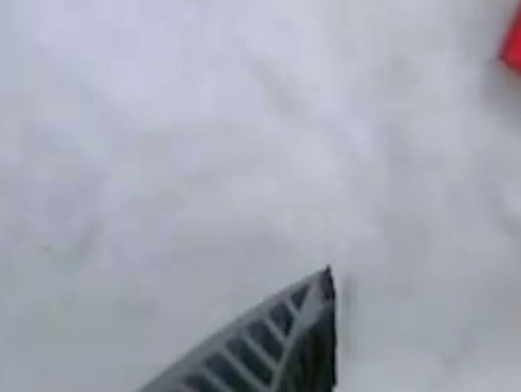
<question>how far away is pixel (134, 303) from the camera in this shot
Report lengths in cm. Round it. Just the number.</question>
<answer>15</answer>
<question>Estimate how far pixel (411, 103) lies from pixel (158, 333) in the physical scene. Report lengths in cm. Round it. Just the number.</question>
<answer>6</answer>
<question>Camera-to-pixel (158, 333) range in cm? Round it. Just the number.</question>
<answer>15</answer>
<question>Which is nearer in depth, pixel (113, 275) or pixel (255, 343)?</question>
<answer>pixel (255, 343)</answer>
<question>How much distance separates the camera from pixel (286, 249) in cm? Round it. Just the number.</question>
<answer>14</answer>
